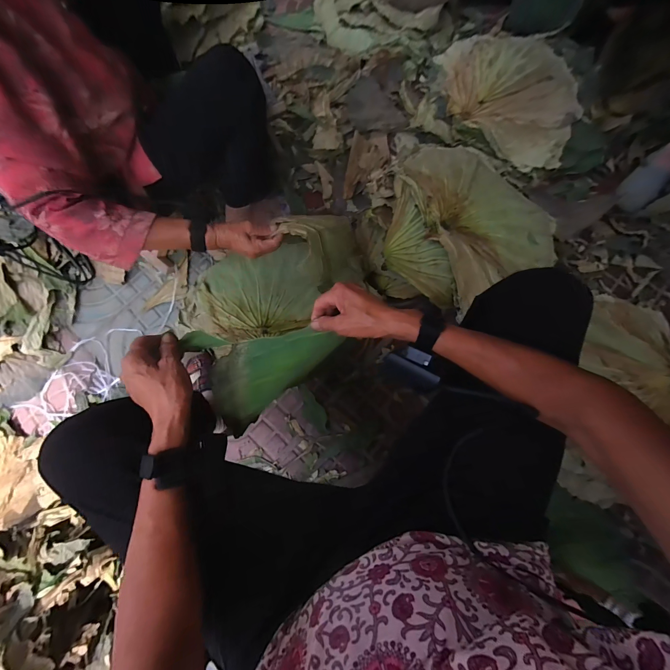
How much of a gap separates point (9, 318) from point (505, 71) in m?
1.66

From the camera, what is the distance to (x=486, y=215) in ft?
2.41

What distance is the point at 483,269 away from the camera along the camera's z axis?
0.71 metres

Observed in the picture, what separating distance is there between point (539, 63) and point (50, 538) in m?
1.81

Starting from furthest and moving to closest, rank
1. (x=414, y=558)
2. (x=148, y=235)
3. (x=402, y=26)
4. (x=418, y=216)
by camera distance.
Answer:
(x=402, y=26) → (x=418, y=216) → (x=148, y=235) → (x=414, y=558)

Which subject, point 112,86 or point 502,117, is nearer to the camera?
point 112,86

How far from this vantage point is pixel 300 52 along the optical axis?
113.1cm

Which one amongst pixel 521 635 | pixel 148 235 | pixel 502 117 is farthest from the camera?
pixel 502 117

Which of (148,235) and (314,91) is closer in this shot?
(148,235)

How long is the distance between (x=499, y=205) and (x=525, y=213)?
2.83 inches

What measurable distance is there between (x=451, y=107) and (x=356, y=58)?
0.41 metres

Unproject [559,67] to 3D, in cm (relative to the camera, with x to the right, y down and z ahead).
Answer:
(72.6, -86.5, 98.3)

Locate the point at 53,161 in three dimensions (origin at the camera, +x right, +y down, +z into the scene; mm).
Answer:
(-407, -251, 440)

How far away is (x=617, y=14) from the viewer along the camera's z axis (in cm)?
95.3

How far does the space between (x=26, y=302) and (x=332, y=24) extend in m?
1.41

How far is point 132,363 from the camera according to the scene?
347 millimetres

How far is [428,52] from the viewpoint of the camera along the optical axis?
109.0 centimetres

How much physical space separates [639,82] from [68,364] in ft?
6.53

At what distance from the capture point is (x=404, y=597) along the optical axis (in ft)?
0.91

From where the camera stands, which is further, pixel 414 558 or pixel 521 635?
pixel 414 558

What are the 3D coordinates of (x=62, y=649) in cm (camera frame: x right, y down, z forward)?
(-45.9, 53.1, 51.3)

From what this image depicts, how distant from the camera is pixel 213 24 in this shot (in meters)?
1.10

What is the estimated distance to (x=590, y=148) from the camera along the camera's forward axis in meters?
0.95
